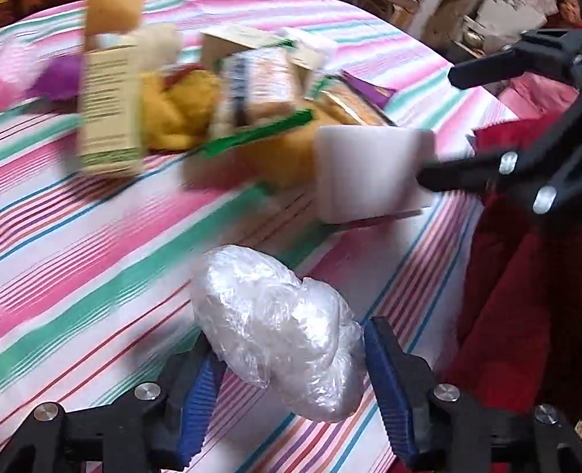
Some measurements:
The point at (29, 178) from the point at (35, 42), distance?
A. 38.0 cm
B. 116.4 cm
C. 66.5 cm
D. 21.7 cm
Answer: D
The point at (519, 103) from the point at (267, 316), distance?
A. 121.8 cm
B. 251.9 cm
Answer: A
The point at (340, 155) from the point at (94, 54), distance?
A. 6.2 cm
B. 3.8 cm
C. 16.0 cm
D. 9.9 cm
Answer: C
Give me the range from the camera to the point at (267, 316).
A. 10.2 cm
B. 4.8 cm
Answer: A
Tell me the distance from the viewpoint to the point at (519, 103).
A. 48.7 cm
B. 93.4 cm
Answer: B
The point at (35, 42) vs the point at (94, 54): is the first one nearer the camera?
A. No
B. Yes
Answer: A
